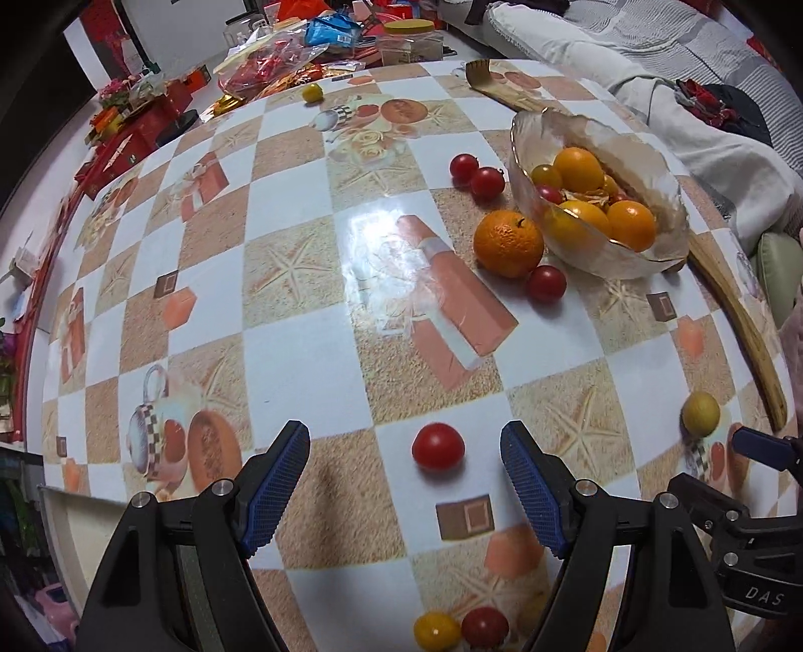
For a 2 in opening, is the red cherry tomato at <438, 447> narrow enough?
yes
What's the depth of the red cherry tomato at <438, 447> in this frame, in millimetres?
The red cherry tomato at <438, 447> sits about 120 mm away.
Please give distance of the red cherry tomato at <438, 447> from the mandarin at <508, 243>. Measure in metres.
Somewhere around 0.099 m.
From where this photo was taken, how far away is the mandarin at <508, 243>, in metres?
Maybe 0.138 m.
